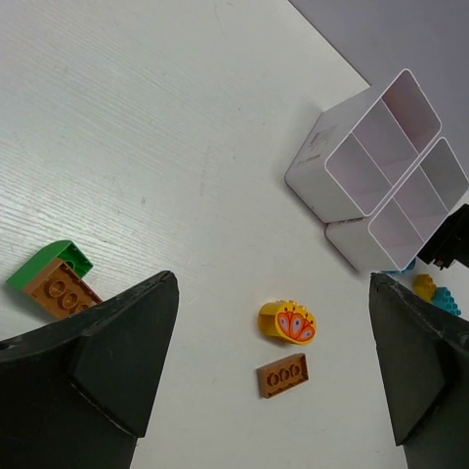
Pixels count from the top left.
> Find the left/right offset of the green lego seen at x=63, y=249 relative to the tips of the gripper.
15.9 centimeters to the left
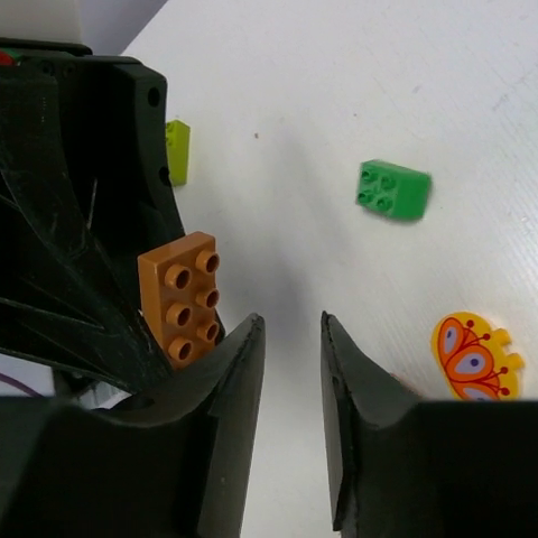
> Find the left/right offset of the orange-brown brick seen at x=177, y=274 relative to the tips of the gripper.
4.1 centimeters to the left
